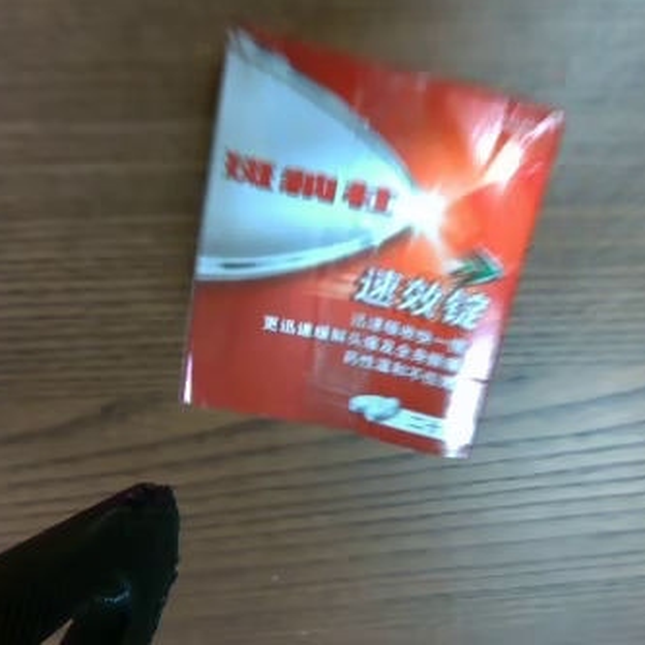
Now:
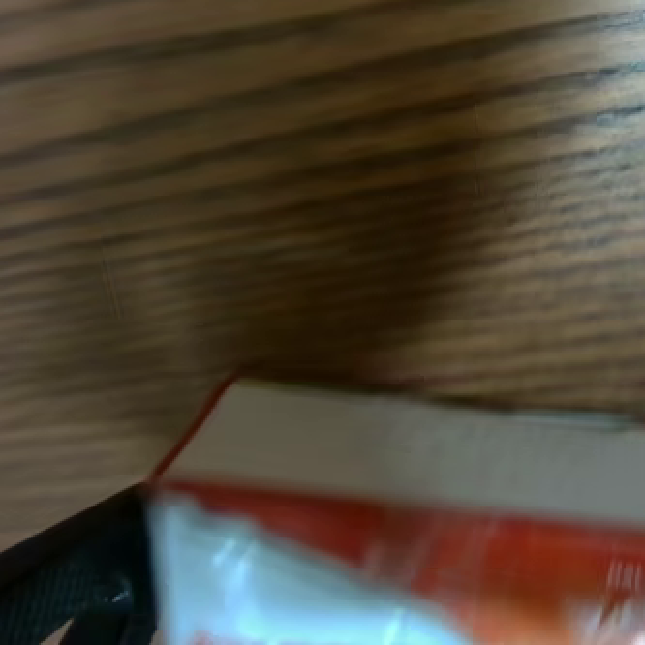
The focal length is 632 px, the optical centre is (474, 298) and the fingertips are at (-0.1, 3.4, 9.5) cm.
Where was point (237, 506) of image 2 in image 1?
[278, 49]
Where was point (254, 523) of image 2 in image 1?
[287, 61]
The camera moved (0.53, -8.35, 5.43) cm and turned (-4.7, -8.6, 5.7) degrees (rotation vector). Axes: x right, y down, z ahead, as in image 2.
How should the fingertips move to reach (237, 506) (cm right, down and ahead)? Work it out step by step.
Same point in image 1: (278, 49)
Lens distortion: small
With the camera's turn undone = (278, 49) rotated by (4.7, 8.6, -5.7) degrees = (347, 14)
Disparity in y = 14 - 506 = -492 px
Pixels from centre = 14 - 298 = -284 px
Depth = (focal length * move down - pixels from centre * move ahead) / disparity = (632 * (-8.35) - (-284) * 5.43) / (-492) = (-5277.2 - (-1542.12)) / (-492) = -3735.08 / (-492) = 7.6 cm
Right of the camera = (x - centre x) * depth / focal length = (237 - 474) * 7.6 / 632 = -2.8 cm
Down from the camera = (y - centre y) * depth / focal length = (506 - 298) * 7.6 / 632 = 2.5 cm
From the fingertips = (right, down, depth) - fingertips = (-2.8, 2.5, 7.6) - (-0.1, 3.4, 9.5) = (-2.7, -0.9, -1.9) cm
Between the fingers? maybe
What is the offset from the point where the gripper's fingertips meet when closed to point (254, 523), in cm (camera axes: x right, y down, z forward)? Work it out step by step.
Same point in image 1: (287, 61)
Lens distortion: small
With the camera's turn undone = (287, 61) rotated by (4.7, 8.6, -5.7) degrees = (357, 25)
Disparity in y = 25 - 523 = -498 px
Pixels from centre = 25 - 298 = -273 px
Depth = (focal length * move down - pixels from centre * move ahead) / disparity = (632 * (-8.35) - (-273) * 5.43) / (-498) = (-5277.2 - (-1482.39)) / (-498) = -3794.81 / (-498) = 7.6 cm
Right of the camera = (x - centre x) * depth / focal length = (254 - 474) * 7.6 / 632 = -2.6 cm
Down from the camera = (y - centre y) * depth / focal length = (523 - 298) * 7.6 / 632 = 2.7 cm
From the fingertips = (right, down, depth) - fingertips = (-2.6, 2.7, 7.6) - (-0.1, 3.4, 9.5) = (-2.5, -0.7, -1.9) cm
Between the fingers? maybe
